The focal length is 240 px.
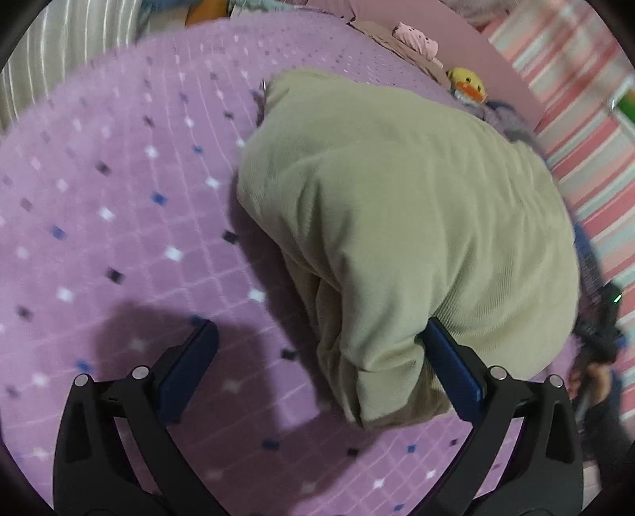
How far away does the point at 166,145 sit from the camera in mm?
130

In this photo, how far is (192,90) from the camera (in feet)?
0.543

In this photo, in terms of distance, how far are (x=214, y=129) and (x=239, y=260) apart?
4.29 inches

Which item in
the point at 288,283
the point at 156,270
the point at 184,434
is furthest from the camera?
the point at 288,283

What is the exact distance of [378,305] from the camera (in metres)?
0.084

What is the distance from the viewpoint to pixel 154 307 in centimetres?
9.6

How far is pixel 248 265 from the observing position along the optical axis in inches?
5.09

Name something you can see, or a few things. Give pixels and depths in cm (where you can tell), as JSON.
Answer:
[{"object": "thick olive-green folded garment", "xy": [397, 222]}, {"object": "yellow duck toy", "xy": [468, 85], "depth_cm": 108.4}, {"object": "purple diamond-patterned bedspread", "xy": [118, 222], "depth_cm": 9.8}]

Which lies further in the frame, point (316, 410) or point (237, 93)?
point (237, 93)

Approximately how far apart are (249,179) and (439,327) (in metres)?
0.114

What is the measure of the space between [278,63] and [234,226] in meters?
0.287

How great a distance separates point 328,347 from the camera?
0.109 m

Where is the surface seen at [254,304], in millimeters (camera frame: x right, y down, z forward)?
(-32, 24, 122)

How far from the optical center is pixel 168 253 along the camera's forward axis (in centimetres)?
10.8

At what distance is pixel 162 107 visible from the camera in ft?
0.465

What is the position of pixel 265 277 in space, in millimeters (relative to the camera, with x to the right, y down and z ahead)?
(-27, 11, 131)

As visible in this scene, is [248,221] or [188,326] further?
[248,221]

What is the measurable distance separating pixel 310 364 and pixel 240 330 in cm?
4.1
